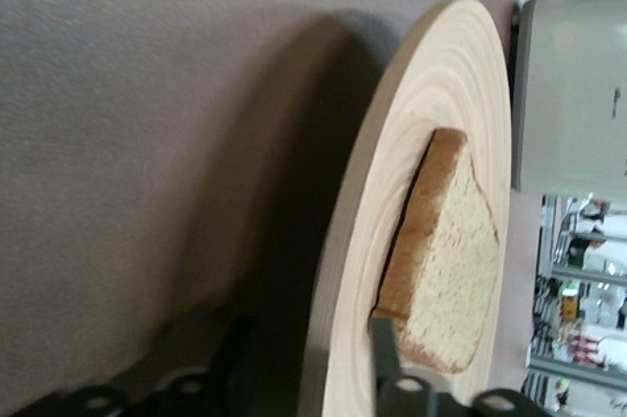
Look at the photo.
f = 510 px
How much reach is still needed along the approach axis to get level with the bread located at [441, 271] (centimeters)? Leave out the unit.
9.7
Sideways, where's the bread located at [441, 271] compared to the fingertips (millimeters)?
right by 59
